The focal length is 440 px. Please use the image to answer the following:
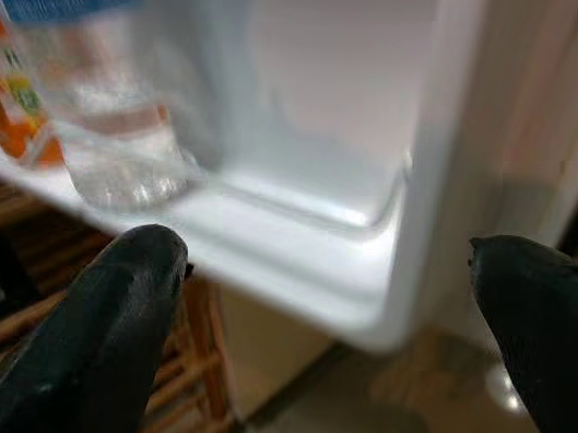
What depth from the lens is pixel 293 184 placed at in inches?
9.59

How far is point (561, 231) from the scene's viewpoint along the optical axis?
0.18 metres

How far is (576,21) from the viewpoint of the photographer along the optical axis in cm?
13.7

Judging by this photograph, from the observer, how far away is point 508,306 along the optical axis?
0.09m

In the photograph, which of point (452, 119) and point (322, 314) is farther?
point (322, 314)

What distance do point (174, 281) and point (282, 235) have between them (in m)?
0.13

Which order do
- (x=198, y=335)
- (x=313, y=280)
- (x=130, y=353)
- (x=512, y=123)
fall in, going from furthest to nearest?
(x=198, y=335) → (x=313, y=280) → (x=512, y=123) → (x=130, y=353)

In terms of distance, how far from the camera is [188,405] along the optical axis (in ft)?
2.42

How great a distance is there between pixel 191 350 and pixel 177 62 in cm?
53.0

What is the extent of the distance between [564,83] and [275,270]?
137 mm

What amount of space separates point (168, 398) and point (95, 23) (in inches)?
23.77

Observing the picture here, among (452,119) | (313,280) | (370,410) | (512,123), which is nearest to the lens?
(452,119)

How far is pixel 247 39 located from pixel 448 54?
135mm

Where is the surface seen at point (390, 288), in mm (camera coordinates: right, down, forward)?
(38, 27, 168)

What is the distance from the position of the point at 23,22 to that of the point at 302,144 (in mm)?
133

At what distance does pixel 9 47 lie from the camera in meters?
0.23

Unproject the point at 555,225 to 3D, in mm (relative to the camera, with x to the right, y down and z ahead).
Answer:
(109, 4, 181)

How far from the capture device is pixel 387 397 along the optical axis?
34.42 inches

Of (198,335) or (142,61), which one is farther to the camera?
(198,335)

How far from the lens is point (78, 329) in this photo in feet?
0.20

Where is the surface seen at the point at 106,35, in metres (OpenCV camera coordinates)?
(-0.078, -0.078, 0.190)

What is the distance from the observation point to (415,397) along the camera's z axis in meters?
0.87

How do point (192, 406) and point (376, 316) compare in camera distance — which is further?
point (192, 406)
